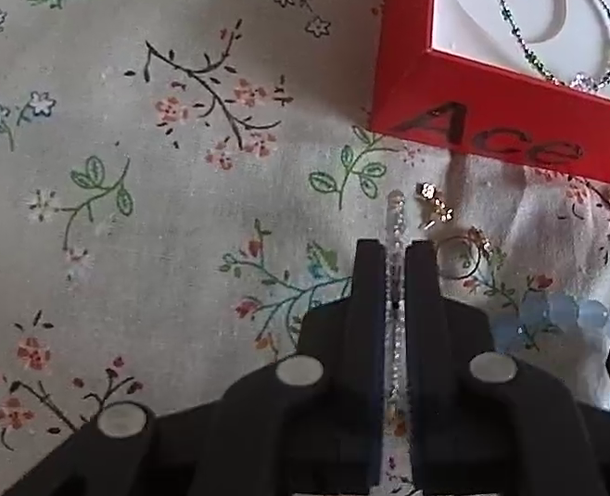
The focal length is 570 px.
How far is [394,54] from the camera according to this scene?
0.591 feet

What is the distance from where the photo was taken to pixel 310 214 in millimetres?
187

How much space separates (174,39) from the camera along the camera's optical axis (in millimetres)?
183

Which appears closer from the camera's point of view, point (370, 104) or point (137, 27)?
point (137, 27)

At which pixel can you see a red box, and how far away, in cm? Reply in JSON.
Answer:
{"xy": [602, 163], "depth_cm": 19.6}

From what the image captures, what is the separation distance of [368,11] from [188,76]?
0.256 feet

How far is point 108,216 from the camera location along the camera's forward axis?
171 millimetres

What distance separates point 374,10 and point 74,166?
0.13m

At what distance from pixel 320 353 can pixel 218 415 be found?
0.02m

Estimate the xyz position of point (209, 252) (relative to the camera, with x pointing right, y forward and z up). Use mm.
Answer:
(-30, 178, -2)

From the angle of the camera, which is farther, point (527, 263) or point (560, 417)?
point (527, 263)

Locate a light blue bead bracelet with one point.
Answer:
(564, 321)

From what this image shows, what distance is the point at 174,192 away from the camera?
6.97 inches

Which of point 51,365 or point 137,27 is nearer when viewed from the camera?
point 51,365

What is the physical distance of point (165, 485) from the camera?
0.248ft

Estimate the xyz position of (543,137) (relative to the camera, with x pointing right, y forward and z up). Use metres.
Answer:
(0.082, 0.183, 0.036)

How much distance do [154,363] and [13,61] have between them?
0.351 feet

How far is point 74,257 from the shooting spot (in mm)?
166

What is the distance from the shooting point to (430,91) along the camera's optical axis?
16.4 centimetres

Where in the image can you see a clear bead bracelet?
(393, 218)
